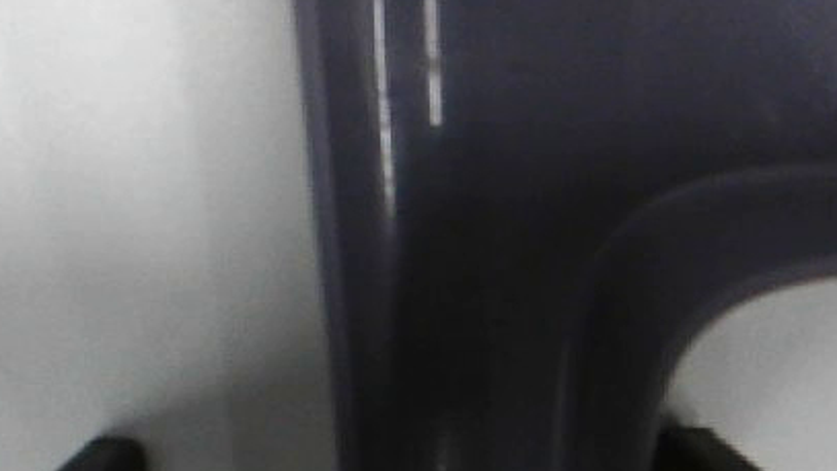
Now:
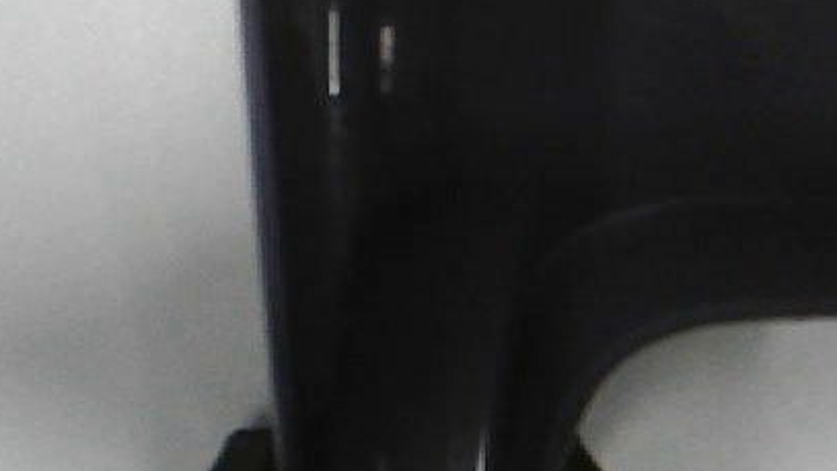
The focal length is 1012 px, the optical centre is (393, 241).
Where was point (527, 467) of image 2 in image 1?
on the gripper
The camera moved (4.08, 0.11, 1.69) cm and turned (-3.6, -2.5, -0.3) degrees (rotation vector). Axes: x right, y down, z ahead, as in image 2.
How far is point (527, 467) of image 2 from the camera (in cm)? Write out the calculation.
In image 1: it moves with the camera, so can't triangulate
Depth by eye ~ 10.8 cm
